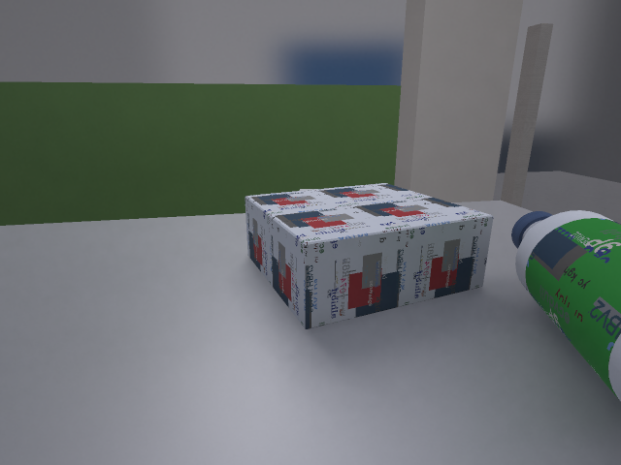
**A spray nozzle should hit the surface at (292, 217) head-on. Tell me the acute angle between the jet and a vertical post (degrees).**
about 0 deg

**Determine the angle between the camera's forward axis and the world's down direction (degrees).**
about 72 deg

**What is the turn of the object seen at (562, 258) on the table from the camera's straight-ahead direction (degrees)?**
about 9 deg

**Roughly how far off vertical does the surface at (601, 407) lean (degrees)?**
about 90 deg

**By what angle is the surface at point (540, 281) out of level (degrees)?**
about 90 deg

